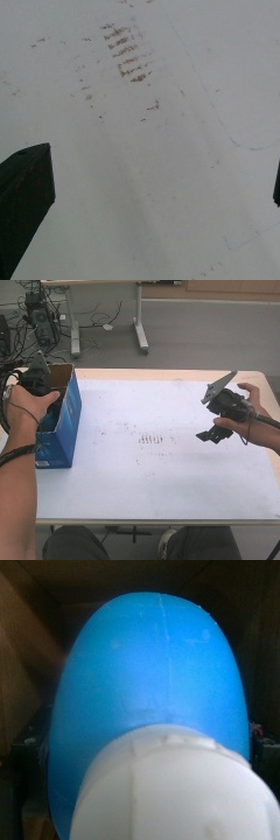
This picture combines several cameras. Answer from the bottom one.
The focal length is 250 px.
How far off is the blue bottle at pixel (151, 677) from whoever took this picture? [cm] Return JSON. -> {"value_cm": 7.4}
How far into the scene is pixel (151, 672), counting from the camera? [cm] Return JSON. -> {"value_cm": 7.5}
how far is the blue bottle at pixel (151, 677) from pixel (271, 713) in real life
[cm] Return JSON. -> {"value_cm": 3.9}
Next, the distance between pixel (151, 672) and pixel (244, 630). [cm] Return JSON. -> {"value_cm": 4.6}
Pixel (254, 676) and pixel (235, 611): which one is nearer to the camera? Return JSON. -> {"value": "pixel (254, 676)"}
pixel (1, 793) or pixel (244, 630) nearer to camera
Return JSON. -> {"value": "pixel (1, 793)"}
